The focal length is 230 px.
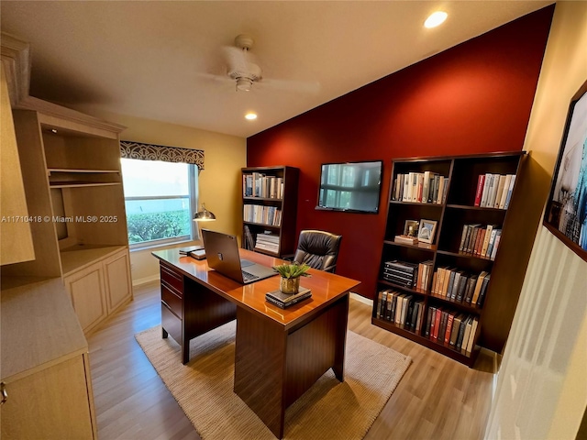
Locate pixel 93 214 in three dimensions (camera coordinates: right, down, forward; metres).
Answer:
(-2.26, -0.06, 2.65)

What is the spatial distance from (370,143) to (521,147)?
4.30ft

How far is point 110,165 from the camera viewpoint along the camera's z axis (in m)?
2.54

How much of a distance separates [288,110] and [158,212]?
7.68 ft

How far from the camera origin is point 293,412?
153 centimetres

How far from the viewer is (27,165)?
170cm

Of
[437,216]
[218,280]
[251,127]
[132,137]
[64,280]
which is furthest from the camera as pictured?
[251,127]

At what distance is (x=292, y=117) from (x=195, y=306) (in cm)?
274

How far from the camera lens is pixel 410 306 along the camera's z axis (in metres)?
2.34

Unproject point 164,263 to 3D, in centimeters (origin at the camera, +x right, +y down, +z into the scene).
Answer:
(-107, 36, 195)

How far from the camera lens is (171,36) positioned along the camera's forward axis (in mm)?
1650

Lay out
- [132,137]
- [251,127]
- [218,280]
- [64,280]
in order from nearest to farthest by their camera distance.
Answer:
[218,280] < [64,280] < [132,137] < [251,127]

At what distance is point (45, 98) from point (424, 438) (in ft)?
13.4

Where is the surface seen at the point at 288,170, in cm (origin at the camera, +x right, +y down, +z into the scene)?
(-7, -70, 330)

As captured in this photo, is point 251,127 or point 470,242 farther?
point 251,127

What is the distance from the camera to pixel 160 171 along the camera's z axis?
10.9 ft

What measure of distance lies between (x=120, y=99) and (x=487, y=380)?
420 centimetres

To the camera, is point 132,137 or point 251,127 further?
point 251,127

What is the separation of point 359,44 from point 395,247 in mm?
1931

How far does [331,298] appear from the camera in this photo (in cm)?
141

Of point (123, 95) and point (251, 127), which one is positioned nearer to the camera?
point (123, 95)

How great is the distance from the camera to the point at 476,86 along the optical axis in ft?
6.82

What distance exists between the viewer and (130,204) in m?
3.11
